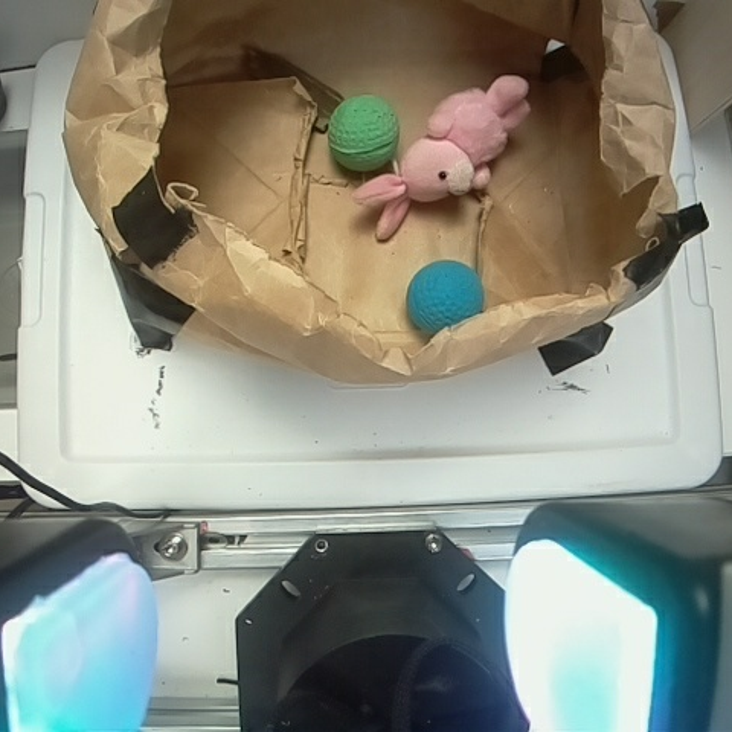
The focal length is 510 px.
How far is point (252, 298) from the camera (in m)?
0.174
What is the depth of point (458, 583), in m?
0.253
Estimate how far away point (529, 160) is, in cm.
29.4
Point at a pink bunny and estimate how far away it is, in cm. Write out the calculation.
Pixel: (468, 125)
Edge pixels: (377, 234), (524, 81)
Span in pixels = sqrt((524 - 377)**2 + (234 - 81)**2) = 212 px
Real span ~ 10.8 cm
Depth = focal length * real span / span in pixels = 510 * 10.8 / 212 = 26.0 cm
